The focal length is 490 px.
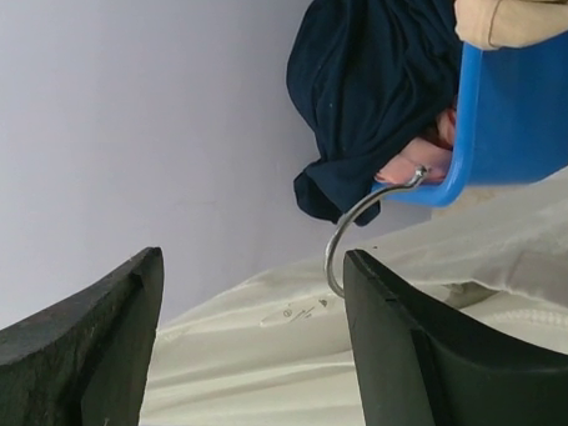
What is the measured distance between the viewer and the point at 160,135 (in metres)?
0.645

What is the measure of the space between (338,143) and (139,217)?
0.287 meters

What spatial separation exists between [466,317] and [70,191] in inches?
24.46

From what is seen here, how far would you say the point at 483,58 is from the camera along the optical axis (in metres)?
0.371

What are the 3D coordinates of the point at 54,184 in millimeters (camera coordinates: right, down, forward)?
(-300, -37, 625)

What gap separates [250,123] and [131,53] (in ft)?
0.590

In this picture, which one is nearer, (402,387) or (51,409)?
(51,409)

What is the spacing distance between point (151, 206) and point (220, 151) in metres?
0.119

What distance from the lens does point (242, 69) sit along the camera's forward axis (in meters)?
0.655

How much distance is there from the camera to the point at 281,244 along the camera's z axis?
0.703 metres

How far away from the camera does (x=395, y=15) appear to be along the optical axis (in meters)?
0.498

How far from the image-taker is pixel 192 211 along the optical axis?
670 mm

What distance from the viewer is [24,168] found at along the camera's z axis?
61.4cm

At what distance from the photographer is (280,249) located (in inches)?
27.72

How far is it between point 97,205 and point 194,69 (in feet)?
0.727

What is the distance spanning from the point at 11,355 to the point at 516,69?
414 millimetres

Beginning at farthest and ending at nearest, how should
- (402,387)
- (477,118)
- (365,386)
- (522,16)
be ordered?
(477,118)
(522,16)
(365,386)
(402,387)

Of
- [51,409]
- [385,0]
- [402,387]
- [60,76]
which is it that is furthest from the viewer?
[60,76]

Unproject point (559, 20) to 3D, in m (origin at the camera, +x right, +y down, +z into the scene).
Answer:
(0.184, -0.128, 0.325)

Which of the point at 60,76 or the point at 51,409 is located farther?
the point at 60,76

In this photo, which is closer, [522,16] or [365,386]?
[365,386]

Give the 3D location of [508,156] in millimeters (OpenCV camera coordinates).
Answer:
(184, -46, 404)

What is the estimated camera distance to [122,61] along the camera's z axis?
621 millimetres
